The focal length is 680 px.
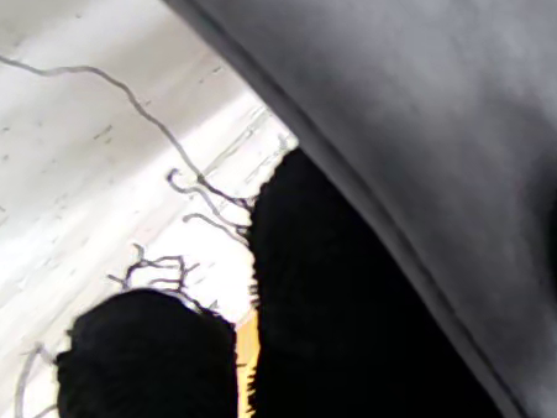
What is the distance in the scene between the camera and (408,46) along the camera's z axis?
0.10 metres

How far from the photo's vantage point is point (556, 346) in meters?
0.09

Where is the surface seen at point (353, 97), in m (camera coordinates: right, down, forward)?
(0.010, -0.015, 0.091)

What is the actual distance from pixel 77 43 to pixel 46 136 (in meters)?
0.03

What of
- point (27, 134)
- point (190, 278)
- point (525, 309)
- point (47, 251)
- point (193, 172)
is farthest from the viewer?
point (190, 278)

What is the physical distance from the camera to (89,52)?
7.62 inches

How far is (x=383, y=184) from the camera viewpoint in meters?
0.09

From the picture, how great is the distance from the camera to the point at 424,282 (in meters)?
0.09

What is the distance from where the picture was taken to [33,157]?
211mm

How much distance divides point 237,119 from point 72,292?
95 mm

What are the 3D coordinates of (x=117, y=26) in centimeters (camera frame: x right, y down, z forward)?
(-3.8, -4.6, 19.3)

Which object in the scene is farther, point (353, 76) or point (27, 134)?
point (27, 134)

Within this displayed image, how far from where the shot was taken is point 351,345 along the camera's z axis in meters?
0.09

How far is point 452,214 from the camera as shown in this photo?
90 millimetres

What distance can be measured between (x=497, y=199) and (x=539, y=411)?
3.1 centimetres

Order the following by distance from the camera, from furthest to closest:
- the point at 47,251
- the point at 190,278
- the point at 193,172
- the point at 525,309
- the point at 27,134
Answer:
1. the point at 190,278
2. the point at 193,172
3. the point at 47,251
4. the point at 27,134
5. the point at 525,309

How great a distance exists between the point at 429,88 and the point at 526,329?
0.04 metres

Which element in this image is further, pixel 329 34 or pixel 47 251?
pixel 47 251

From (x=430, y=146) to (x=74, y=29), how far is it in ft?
0.39

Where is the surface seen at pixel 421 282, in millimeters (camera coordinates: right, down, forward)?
(19, 9, 87)

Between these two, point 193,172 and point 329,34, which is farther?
point 193,172

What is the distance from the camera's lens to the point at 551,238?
0.308 ft

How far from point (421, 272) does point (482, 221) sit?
0.01 meters
